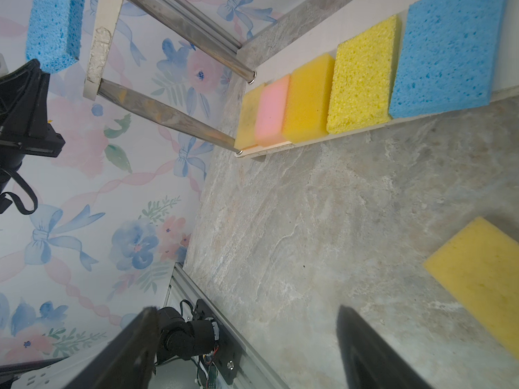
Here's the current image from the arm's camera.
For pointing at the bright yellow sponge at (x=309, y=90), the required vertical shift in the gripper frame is up.
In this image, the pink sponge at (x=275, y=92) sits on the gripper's right.
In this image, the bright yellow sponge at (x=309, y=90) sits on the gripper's right.
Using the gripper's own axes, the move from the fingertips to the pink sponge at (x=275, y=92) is 53 millimetres right, 46 millimetres up and 365 millimetres forward.
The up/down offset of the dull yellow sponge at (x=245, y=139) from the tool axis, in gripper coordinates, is 38 millimetres down.
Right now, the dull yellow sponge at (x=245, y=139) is 387 millimetres from the gripper tips.
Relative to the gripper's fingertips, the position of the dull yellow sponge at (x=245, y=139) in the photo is higher.
